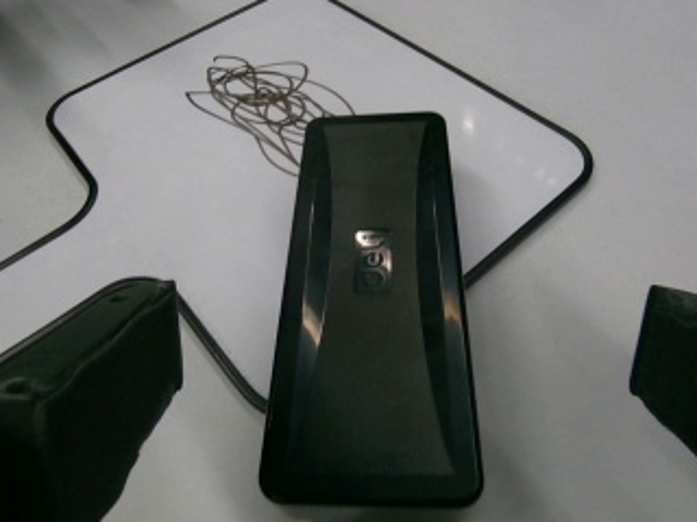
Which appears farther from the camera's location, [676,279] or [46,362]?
[676,279]

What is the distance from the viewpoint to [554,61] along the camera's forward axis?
0.731 feet

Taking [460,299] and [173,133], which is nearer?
[460,299]

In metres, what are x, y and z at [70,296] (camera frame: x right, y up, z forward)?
(-0.100, -0.013, 0.171)

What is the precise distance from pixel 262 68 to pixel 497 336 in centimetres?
17.3

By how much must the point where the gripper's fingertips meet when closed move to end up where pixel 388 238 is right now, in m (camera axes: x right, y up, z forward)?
(0.001, 0.013, 0.024)

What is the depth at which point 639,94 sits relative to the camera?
20.6 centimetres

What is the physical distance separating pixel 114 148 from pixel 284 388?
0.156m

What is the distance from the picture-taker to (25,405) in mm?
54

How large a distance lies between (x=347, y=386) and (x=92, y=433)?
0.061 m

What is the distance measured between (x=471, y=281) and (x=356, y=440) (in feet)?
0.242

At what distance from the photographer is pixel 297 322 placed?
12.4 centimetres

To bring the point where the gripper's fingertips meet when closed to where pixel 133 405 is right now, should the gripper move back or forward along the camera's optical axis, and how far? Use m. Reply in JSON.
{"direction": "back", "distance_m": 0.040}

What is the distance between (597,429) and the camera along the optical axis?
0.132m

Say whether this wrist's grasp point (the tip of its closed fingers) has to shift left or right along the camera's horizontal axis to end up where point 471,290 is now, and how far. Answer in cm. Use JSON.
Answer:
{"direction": "right", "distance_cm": 3.1}

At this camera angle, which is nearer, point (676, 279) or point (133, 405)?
point (133, 405)

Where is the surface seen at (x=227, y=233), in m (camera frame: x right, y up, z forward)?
(-0.046, 0.010, 0.180)

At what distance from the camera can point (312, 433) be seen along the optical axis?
0.108m

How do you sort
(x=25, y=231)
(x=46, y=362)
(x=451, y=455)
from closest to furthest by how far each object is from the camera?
(x=46, y=362) < (x=451, y=455) < (x=25, y=231)

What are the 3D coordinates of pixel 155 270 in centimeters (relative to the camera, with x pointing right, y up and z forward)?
(-7.0, -0.4, 17.4)

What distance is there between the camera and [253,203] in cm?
18.7

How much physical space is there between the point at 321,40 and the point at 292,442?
0.208 m

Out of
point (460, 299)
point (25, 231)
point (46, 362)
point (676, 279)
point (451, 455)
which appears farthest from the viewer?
point (25, 231)

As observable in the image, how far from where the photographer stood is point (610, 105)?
204 millimetres

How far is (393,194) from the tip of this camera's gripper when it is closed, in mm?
42

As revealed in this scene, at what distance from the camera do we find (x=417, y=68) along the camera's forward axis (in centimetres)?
22.5

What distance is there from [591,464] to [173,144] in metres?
0.198
